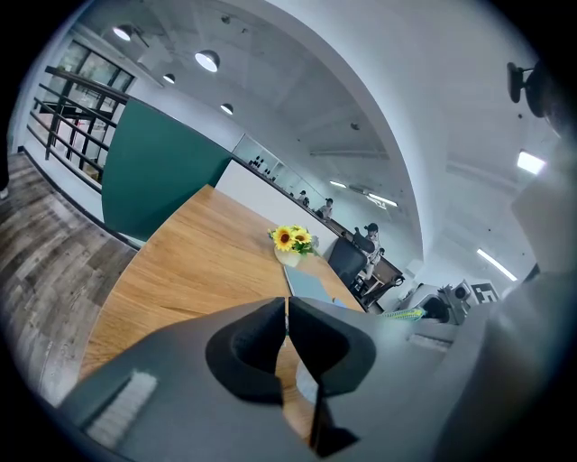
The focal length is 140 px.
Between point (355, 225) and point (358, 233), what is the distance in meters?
3.640

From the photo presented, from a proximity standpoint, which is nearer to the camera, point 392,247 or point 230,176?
point 230,176

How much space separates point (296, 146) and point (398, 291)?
5989 mm

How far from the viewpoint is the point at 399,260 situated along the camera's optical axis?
3.156 metres

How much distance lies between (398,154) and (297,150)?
444.5 centimetres

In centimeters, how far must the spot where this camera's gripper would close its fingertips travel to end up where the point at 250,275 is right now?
28.9

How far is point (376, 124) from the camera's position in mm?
1047

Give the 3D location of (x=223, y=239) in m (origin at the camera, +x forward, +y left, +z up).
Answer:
(0.418, 0.213, -0.032)

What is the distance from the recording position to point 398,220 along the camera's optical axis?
11.804 feet

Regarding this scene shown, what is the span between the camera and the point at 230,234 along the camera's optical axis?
47.2cm

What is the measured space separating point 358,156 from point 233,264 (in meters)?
4.140

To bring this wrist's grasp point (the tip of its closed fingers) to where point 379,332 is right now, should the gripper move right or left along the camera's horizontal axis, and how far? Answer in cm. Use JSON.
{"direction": "right", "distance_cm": 3.2}

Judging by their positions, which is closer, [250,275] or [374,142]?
[250,275]

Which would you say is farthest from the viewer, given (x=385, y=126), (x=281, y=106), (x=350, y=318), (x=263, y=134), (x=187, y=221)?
(x=263, y=134)

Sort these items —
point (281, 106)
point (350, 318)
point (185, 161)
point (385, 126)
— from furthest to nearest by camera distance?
1. point (281, 106)
2. point (385, 126)
3. point (185, 161)
4. point (350, 318)

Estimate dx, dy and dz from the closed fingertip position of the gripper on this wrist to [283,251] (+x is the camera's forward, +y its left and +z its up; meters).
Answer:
(0.427, 0.027, -0.032)

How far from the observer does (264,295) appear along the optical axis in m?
0.335

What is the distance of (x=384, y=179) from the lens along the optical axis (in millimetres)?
3160

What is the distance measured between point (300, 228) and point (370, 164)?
3.806 m

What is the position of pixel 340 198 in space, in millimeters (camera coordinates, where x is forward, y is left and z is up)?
(5052, -2029, 1247)

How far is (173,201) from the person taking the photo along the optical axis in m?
0.681

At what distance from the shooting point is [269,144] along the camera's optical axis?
4562 mm

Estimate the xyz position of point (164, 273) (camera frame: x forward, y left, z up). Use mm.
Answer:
(198, 234, -83)

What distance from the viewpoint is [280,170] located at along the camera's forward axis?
17.329ft

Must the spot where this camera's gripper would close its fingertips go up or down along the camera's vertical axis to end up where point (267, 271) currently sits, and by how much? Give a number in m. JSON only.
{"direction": "down", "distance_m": 0.083}

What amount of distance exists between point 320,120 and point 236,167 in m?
3.486

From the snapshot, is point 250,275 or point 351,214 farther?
point 351,214
